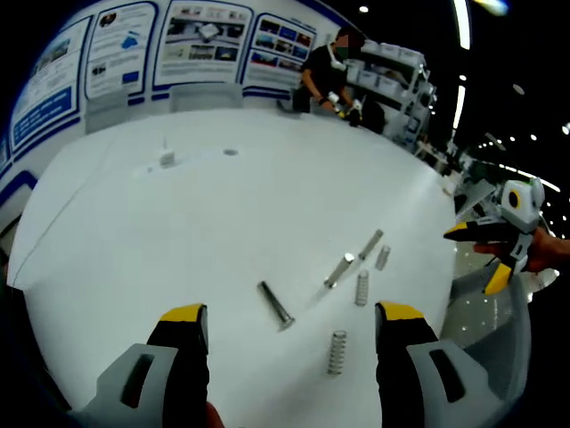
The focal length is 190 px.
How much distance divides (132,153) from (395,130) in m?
2.598

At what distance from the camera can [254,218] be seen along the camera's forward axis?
298mm

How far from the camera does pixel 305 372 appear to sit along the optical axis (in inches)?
5.73

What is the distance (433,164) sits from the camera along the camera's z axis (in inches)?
167.65

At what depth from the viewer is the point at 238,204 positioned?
0.312 meters

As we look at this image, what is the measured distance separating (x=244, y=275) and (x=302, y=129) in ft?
2.515

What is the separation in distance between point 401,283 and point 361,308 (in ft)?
0.335

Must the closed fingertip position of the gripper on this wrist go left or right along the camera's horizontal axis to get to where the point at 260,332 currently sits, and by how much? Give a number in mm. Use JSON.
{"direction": "left", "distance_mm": 32}

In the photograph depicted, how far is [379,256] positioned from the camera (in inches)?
11.34

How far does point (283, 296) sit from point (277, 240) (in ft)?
0.290

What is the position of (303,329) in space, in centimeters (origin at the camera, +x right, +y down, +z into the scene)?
(1.7, 12.3, 18.4)

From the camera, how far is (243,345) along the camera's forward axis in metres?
0.156

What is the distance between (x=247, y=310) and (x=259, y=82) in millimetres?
2485

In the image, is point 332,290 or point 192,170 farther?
point 192,170

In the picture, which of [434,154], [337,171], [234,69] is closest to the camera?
[337,171]

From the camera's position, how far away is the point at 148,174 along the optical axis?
1.030 feet

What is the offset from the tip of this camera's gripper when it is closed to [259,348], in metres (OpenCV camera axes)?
(-0.032, 0.073, 0.042)

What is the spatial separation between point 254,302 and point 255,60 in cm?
242.7

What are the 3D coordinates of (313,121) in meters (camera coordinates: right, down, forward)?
(0.157, -0.587, 1.037)

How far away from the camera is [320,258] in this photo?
0.880 feet

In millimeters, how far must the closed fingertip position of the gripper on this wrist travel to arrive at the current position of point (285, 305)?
96

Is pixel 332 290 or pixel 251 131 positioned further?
pixel 251 131

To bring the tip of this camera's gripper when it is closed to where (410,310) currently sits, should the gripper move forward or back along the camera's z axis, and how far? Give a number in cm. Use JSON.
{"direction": "back", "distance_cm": 3.1}

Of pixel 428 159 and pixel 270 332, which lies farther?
pixel 428 159

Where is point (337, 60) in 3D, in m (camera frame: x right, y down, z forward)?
(0.394, -1.247, 1.065)

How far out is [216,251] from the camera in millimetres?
233

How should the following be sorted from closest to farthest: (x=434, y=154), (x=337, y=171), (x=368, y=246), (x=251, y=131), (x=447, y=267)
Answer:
(x=368, y=246) → (x=447, y=267) → (x=337, y=171) → (x=251, y=131) → (x=434, y=154)
